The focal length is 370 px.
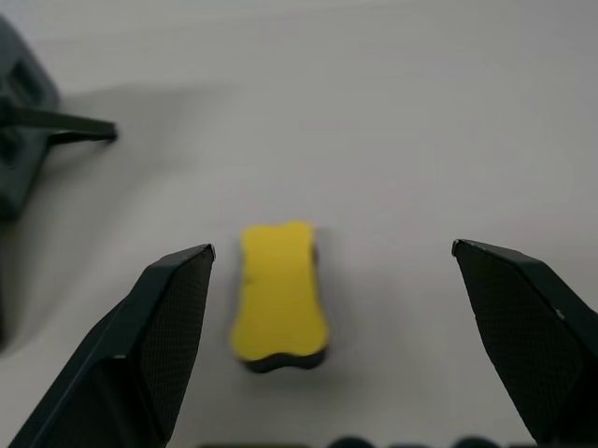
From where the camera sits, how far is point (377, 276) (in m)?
0.159

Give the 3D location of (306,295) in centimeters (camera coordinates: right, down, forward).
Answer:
(0.5, 2.8, 14.2)

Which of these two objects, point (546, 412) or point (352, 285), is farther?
point (352, 285)

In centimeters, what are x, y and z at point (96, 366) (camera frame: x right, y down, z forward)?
(-3.1, 2.2, 5.7)

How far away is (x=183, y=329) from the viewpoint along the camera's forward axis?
78 mm

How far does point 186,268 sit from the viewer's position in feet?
0.264

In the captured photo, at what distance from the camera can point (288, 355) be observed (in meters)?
0.129

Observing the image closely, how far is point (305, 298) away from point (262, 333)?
0.021m

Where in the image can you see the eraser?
(278, 294)

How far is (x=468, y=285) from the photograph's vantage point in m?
0.097

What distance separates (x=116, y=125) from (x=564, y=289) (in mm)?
236

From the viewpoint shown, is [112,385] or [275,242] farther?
[275,242]

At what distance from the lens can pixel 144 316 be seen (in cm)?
6.4

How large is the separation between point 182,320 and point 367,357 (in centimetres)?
8.5

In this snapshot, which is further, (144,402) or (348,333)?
(348,333)

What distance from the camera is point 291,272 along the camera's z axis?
0.489 ft

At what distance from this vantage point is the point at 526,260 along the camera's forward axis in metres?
0.076
